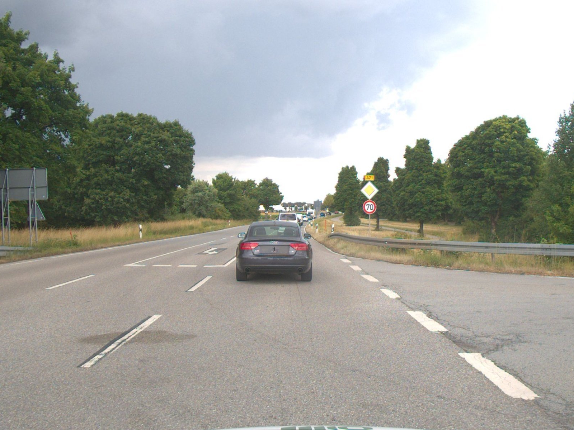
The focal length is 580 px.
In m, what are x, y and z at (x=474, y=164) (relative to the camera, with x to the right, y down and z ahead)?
(14.63, -3.77, 44.99)

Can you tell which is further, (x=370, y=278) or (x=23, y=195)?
(x=23, y=195)

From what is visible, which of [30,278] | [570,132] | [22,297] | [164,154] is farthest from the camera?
[164,154]

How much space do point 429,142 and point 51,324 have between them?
5979cm

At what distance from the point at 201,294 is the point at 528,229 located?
55520 mm

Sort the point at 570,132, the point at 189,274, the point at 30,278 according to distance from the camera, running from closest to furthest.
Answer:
the point at 30,278
the point at 189,274
the point at 570,132

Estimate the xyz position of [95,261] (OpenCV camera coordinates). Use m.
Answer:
(-6.34, 1.48, 19.29)

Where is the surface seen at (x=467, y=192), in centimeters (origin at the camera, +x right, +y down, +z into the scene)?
(1413, -170, 4498)

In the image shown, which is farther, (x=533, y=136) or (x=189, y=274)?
(x=533, y=136)

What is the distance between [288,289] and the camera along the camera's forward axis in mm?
12226

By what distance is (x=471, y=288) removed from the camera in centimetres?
1251

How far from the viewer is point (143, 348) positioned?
263 inches

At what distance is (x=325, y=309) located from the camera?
31.5ft

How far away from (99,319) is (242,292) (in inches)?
143

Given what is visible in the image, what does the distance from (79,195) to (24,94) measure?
21.1 metres

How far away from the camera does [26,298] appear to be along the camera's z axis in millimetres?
10664

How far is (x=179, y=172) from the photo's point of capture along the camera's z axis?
51.5 m

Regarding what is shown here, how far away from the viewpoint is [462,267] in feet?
57.0

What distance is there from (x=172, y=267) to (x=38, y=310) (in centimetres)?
831

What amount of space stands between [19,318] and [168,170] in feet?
142

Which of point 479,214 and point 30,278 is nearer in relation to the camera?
point 30,278

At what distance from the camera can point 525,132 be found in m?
43.7

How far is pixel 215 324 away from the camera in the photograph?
326 inches
